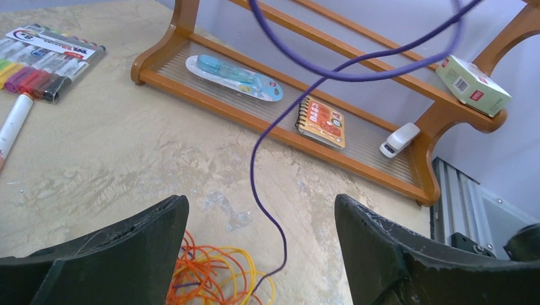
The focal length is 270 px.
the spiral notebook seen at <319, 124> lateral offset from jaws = 8.3 centimeters to the right
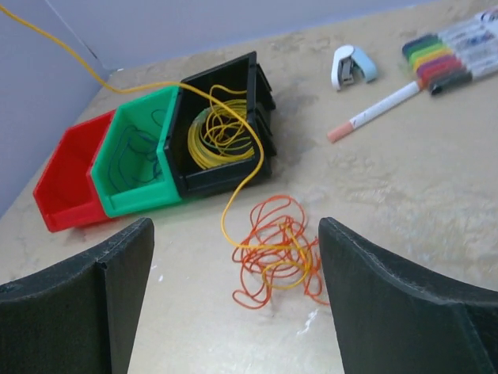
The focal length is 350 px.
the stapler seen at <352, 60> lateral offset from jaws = 15.3 centimeters to the right
